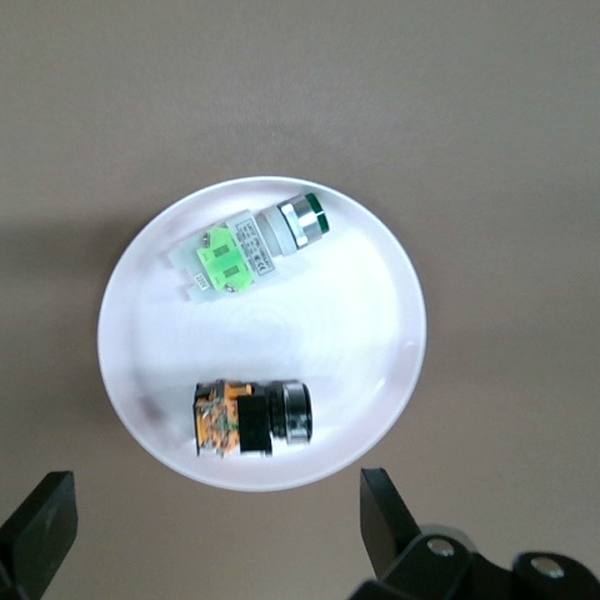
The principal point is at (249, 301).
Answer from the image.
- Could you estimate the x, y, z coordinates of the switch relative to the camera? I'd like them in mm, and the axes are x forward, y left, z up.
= [269, -2, -65]
